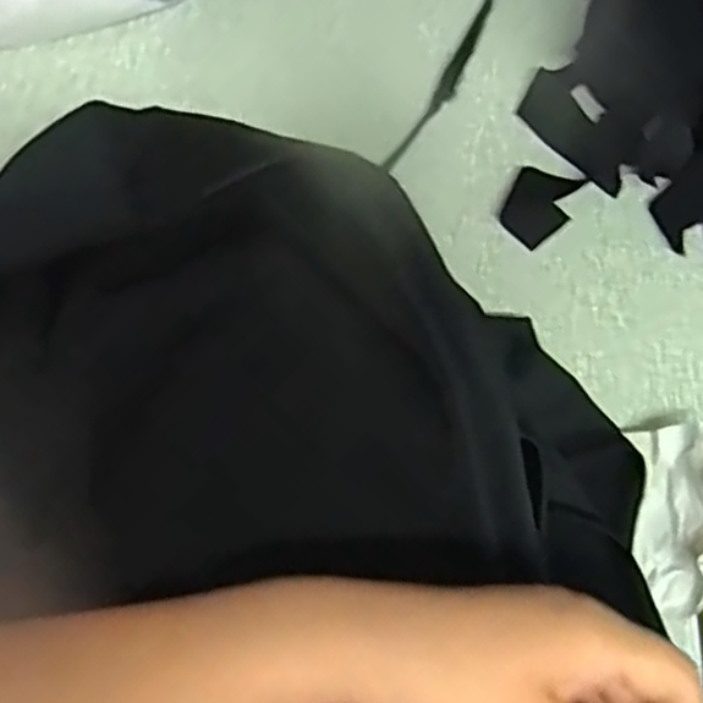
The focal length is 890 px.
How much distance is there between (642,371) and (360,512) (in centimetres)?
17.8

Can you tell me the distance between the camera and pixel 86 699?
316 mm

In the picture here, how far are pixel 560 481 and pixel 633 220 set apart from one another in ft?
0.554

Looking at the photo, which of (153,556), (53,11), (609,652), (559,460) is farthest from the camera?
(53,11)

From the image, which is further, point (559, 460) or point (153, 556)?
point (559, 460)

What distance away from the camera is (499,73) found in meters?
0.549

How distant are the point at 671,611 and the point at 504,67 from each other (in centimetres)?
33.8

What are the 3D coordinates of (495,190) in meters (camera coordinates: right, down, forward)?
(0.085, -0.095, 0.516)

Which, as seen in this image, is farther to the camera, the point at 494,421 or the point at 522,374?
the point at 522,374

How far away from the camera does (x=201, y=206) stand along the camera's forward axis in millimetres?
434

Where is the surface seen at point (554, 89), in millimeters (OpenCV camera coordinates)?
(127, -165, 542)

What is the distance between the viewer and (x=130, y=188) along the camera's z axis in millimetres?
446

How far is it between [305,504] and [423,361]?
82 mm

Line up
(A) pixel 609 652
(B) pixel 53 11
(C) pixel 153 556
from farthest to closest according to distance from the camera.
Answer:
1. (B) pixel 53 11
2. (C) pixel 153 556
3. (A) pixel 609 652

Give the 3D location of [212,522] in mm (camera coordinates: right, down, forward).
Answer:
(-57, 71, 385)

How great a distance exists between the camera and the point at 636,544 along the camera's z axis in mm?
427

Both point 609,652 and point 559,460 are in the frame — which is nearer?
point 609,652

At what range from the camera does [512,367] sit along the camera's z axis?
45.4cm

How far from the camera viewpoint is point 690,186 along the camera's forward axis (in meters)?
0.487

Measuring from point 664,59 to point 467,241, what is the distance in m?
0.167

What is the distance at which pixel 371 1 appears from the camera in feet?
1.919

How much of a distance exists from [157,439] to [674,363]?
267 millimetres

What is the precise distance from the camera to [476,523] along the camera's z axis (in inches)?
15.52
